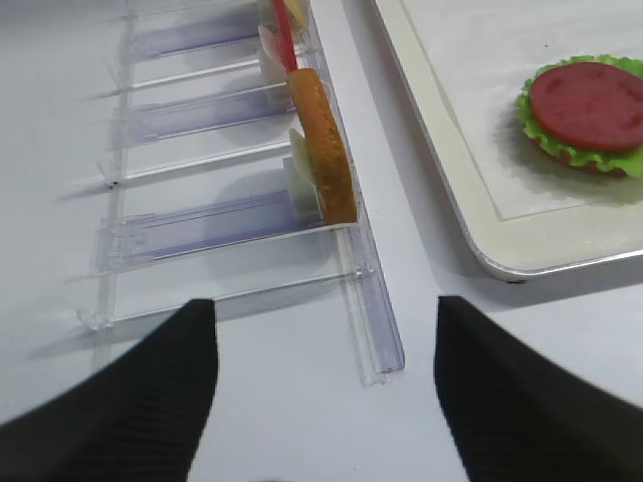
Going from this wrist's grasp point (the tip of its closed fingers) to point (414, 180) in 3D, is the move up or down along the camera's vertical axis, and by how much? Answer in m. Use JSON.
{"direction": "up", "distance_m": 0.055}

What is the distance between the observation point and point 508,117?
1.215 feet

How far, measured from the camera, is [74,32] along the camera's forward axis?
0.502 meters

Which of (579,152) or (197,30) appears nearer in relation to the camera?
(579,152)

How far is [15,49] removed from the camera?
0.496 m

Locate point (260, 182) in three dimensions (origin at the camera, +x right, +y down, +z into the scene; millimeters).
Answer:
(-46, -26, 364)

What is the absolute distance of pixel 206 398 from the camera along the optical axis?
0.367ft

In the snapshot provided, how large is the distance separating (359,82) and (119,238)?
0.743 feet

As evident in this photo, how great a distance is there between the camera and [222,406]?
0.276 metres

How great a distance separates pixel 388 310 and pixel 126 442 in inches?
9.37

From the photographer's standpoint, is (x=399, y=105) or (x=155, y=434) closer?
(x=155, y=434)

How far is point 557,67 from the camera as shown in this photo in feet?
1.169

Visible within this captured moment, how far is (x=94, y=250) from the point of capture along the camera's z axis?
0.345m

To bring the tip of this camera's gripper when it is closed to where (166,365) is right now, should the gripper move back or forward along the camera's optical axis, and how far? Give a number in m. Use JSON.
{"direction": "back", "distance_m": 0.034}

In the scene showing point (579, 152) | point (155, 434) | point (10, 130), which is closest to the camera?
point (155, 434)

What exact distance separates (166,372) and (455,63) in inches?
15.12

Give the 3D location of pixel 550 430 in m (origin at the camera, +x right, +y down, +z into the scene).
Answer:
(0.030, 0.028, 0.065)

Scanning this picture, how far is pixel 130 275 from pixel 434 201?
21.2 centimetres

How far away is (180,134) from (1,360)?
0.202m

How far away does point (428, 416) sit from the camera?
0.262m

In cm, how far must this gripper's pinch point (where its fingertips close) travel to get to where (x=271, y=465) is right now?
17.0

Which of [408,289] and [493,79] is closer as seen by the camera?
[408,289]

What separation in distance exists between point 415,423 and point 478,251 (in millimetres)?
103

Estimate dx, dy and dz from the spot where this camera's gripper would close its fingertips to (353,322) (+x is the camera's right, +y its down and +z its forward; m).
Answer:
(0.017, 0.035, 0.174)

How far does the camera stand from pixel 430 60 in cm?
41.7

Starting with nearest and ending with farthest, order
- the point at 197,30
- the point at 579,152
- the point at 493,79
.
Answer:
the point at 579,152 → the point at 493,79 → the point at 197,30

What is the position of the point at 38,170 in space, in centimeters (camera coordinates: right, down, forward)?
(-22.7, -3.8, 39.6)
